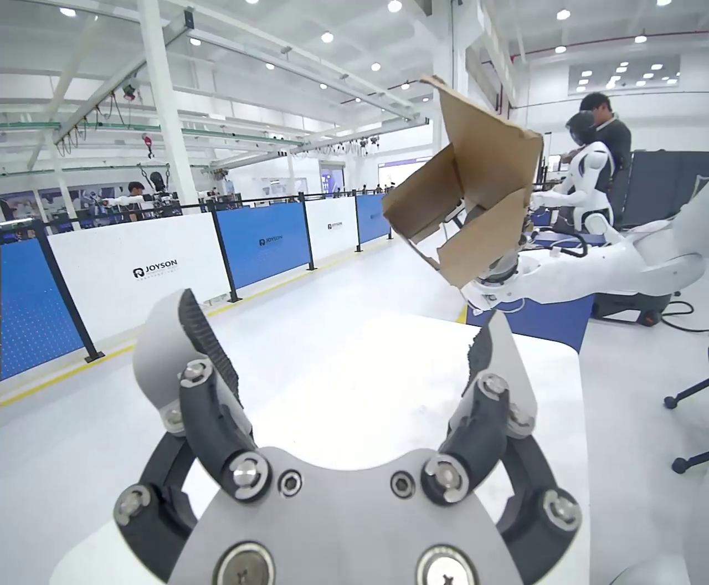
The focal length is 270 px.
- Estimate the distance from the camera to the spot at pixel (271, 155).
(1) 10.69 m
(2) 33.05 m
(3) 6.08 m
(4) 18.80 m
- (3) 6.08 m
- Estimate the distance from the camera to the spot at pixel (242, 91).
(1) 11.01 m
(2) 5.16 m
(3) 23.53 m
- (2) 5.16 m
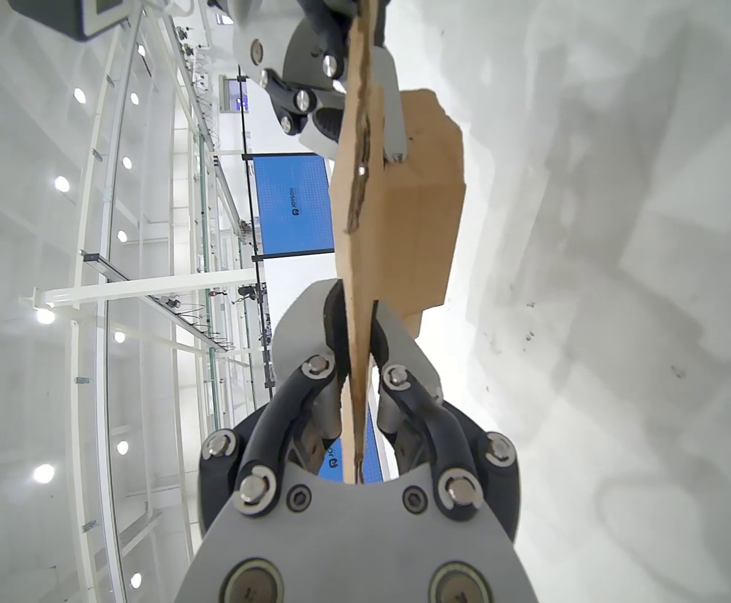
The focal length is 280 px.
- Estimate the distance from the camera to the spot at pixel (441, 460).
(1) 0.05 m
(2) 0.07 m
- (2) 0.07 m
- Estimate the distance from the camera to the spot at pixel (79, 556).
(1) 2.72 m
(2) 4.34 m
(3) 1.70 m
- (1) 2.72 m
